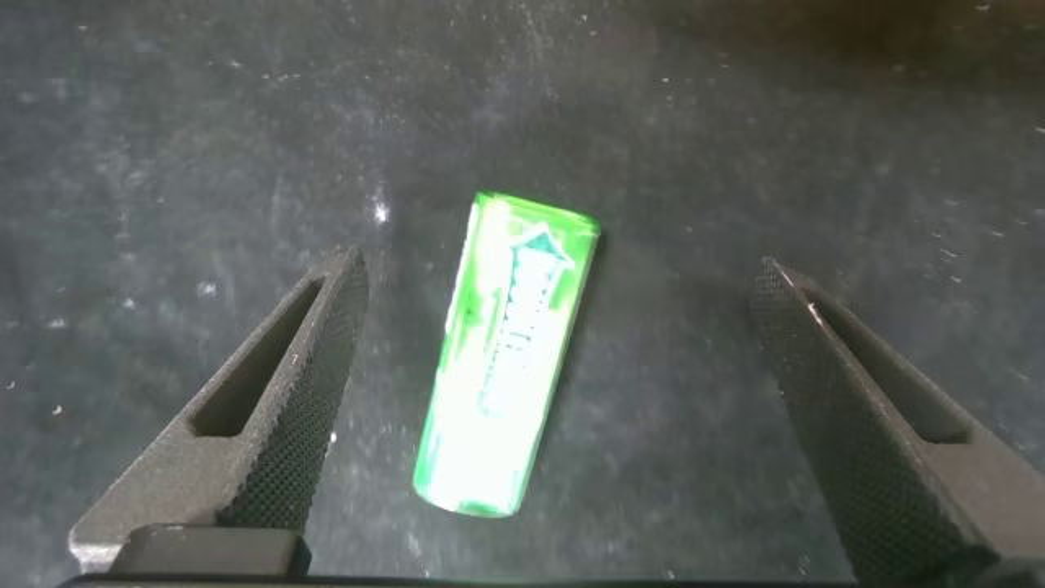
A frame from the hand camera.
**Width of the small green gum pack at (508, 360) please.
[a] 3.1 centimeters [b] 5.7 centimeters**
a

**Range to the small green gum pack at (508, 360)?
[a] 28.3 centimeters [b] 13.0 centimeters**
b

